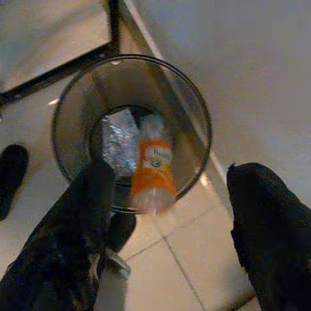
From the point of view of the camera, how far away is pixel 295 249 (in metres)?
0.062

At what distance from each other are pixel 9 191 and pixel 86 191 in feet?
2.071

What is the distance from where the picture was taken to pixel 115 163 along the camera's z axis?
2.044ft

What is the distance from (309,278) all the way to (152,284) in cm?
69.5

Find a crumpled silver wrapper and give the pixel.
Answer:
[114, 139]

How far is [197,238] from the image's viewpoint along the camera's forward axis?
2.248ft

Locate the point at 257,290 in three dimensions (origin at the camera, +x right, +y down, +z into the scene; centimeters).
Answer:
(2.9, 3.8, 7.5)

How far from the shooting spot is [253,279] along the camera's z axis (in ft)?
0.250

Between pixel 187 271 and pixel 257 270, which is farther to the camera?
pixel 187 271

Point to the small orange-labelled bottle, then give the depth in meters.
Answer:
(152, 169), 0.443 meters

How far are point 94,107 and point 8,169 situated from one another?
10.02 inches

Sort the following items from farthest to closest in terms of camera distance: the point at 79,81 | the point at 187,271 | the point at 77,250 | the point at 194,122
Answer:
the point at 187,271
the point at 194,122
the point at 79,81
the point at 77,250

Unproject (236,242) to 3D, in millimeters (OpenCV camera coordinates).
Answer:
(27, 29, 89)

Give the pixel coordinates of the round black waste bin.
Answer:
[78,97]

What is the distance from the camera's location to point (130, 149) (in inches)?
24.76

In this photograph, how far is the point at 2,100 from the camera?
60.4 centimetres

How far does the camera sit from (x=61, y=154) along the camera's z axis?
1.490 feet

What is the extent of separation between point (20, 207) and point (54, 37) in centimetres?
41.3

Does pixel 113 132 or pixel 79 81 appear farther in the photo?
pixel 113 132

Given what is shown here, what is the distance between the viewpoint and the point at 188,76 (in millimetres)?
524
